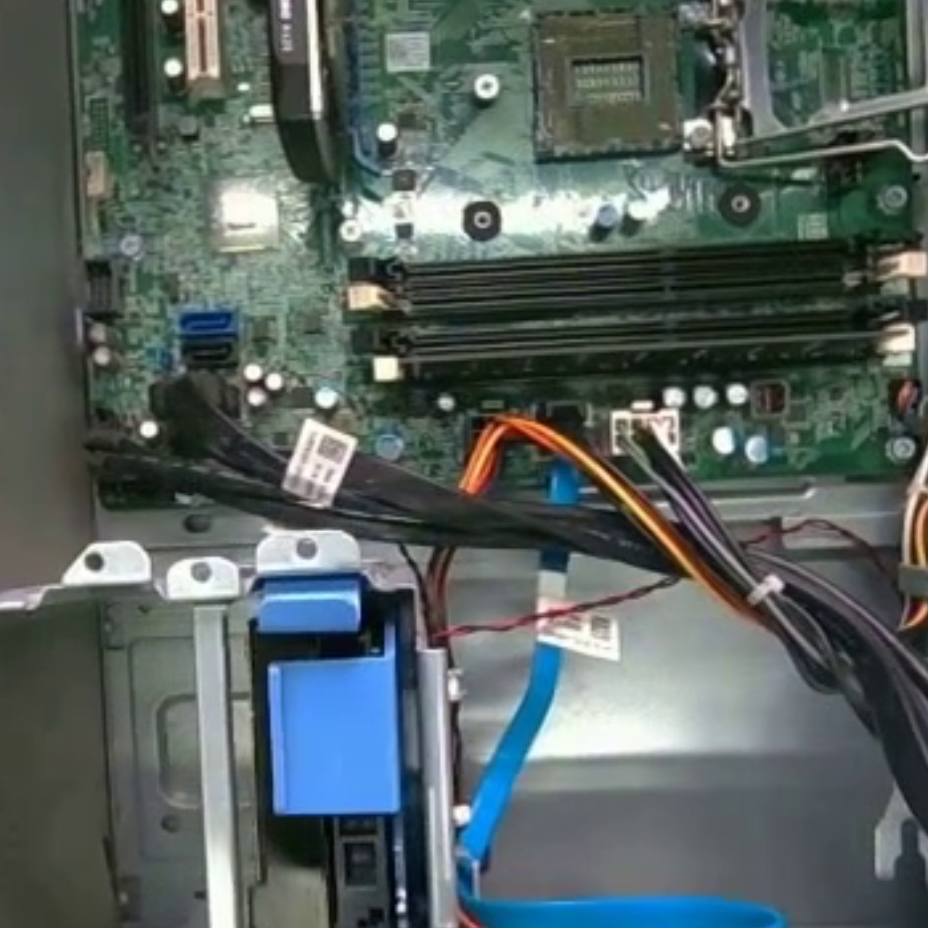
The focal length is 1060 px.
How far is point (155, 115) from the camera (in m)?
0.316
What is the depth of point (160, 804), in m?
0.341
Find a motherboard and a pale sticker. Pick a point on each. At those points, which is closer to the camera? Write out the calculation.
Motherboard: pixel (409, 192), depth ≈ 31.5 cm
Pale sticker: pixel (322, 454), depth ≈ 24.6 cm
Compare the depths: 24.6 < 31.5
Closer: pale sticker
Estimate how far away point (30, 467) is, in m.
0.259
